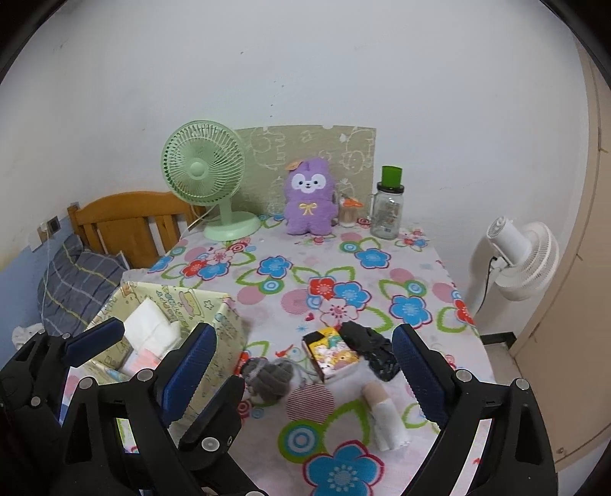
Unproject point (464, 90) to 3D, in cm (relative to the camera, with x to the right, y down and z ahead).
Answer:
(48.7, -51.8, 43.6)

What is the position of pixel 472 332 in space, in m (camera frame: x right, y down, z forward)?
(0.292, 0.123, 0.314)

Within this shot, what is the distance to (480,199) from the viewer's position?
2.030 ft

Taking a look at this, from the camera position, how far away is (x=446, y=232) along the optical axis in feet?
2.311

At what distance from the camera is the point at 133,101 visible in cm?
54.3

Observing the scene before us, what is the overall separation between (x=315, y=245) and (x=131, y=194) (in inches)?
29.81

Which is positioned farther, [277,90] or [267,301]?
[277,90]

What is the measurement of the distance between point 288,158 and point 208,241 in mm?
334

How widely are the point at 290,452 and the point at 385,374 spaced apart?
0.149m

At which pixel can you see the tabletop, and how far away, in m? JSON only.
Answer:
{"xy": [267, 305], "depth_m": 0.402}

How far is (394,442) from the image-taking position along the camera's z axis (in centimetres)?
19.0

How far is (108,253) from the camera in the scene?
917 millimetres

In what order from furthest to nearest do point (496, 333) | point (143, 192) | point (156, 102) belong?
point (496, 333)
point (143, 192)
point (156, 102)

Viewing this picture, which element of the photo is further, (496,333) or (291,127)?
(496,333)

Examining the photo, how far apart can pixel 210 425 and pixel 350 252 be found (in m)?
0.498

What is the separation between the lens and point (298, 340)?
13.28 inches

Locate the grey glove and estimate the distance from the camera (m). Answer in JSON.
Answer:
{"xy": [267, 376], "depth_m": 0.250}

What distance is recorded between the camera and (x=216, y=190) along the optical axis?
0.508 meters

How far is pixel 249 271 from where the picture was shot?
1.610 feet
